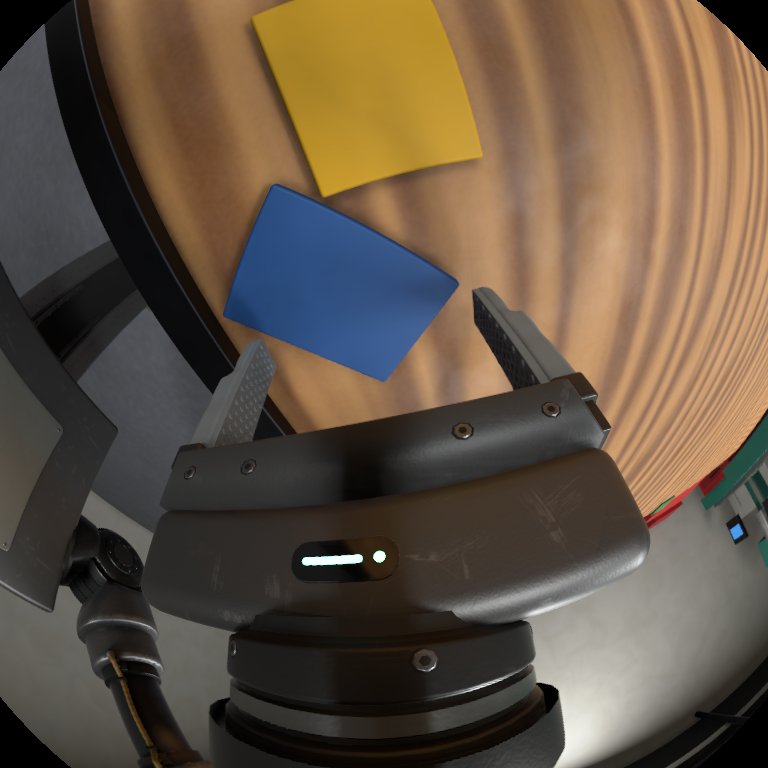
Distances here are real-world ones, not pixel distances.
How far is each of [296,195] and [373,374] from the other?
114 millimetres

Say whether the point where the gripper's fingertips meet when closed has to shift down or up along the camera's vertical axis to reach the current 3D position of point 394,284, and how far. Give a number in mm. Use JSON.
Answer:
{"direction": "up", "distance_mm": 23}

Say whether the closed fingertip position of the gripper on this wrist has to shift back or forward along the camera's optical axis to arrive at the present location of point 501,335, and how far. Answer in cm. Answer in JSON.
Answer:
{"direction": "back", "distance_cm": 3.9}

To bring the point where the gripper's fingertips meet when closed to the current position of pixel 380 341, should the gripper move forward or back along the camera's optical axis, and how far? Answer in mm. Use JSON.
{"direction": "forward", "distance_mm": 22}

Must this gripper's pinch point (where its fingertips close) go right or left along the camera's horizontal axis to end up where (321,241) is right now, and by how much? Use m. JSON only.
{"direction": "left", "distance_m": 0.022}

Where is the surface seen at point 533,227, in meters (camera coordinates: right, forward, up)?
(0.084, 0.138, 0.088)

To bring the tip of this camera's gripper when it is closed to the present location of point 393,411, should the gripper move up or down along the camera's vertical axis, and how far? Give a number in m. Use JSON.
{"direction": "down", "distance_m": 0.049}

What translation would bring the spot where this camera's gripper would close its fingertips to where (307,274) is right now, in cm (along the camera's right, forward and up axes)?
(-3.0, -0.8, 2.7)

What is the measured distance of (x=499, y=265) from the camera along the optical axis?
153 mm

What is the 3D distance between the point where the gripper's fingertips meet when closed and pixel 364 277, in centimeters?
2.6

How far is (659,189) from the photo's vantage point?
11.0cm

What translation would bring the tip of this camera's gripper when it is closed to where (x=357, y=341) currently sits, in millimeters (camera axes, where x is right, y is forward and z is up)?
(-7, 21, -4)

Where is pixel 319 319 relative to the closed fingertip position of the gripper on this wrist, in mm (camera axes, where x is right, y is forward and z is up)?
(-27, 9, 7)

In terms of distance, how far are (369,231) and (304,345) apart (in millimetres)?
75

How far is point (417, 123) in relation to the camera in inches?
3.78

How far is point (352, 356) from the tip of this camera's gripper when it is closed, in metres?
0.032

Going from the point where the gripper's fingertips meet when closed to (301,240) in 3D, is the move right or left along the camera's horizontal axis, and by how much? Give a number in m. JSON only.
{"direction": "left", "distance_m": 0.031}

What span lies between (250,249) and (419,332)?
0.104 meters

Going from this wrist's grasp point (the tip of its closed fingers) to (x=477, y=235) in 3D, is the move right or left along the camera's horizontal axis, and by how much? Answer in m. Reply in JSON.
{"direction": "right", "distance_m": 0.059}

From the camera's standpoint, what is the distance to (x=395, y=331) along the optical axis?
169 millimetres
